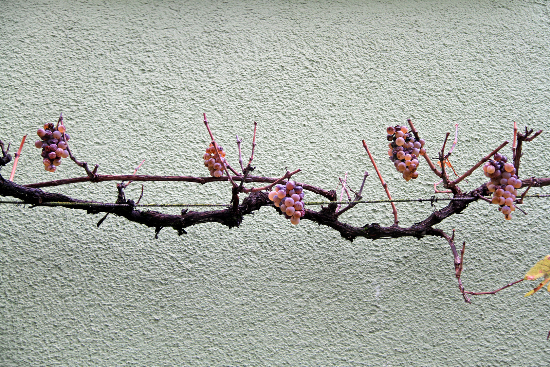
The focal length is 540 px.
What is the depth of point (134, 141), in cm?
133.7
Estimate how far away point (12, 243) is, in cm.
121.6
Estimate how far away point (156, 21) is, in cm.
147.4
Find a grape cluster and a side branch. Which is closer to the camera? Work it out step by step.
Grape cluster: pixel (502, 183), depth ≈ 93.6 cm
Side branch: pixel (383, 182), depth ≈ 105.6 cm
Depths: 93.6 < 105.6
Closer: grape cluster
